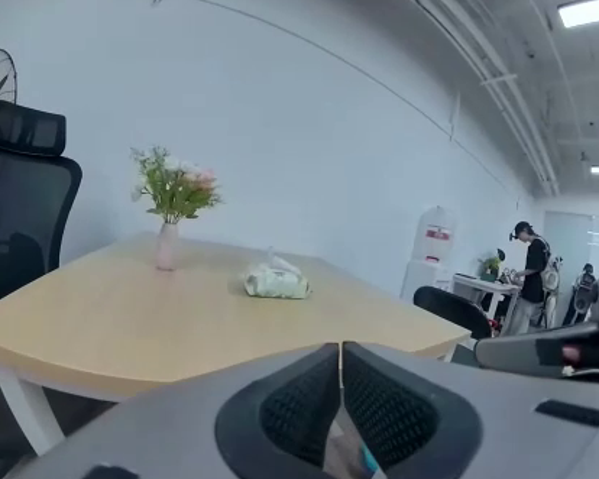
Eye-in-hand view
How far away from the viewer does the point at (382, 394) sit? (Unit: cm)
~7.1 cm
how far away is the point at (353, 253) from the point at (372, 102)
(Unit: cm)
~111.8 cm
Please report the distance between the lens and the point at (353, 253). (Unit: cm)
~146.0 cm
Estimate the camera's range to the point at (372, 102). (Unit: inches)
~53.7 in
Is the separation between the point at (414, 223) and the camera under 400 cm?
Yep
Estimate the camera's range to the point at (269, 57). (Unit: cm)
~109.0 cm
